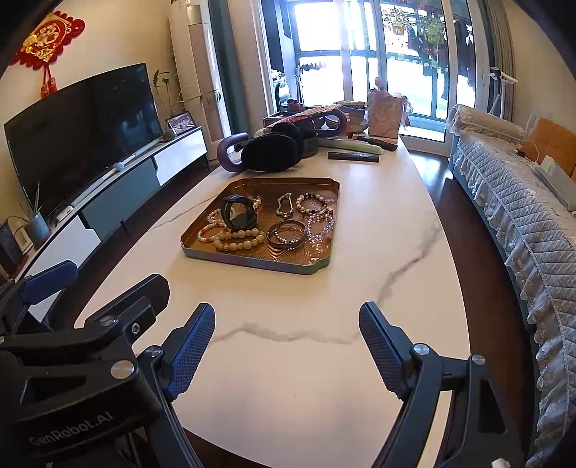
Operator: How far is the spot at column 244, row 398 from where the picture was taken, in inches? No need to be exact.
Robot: 7
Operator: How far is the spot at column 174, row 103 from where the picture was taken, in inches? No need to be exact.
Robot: 54
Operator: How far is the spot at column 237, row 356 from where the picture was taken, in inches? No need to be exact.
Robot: 9
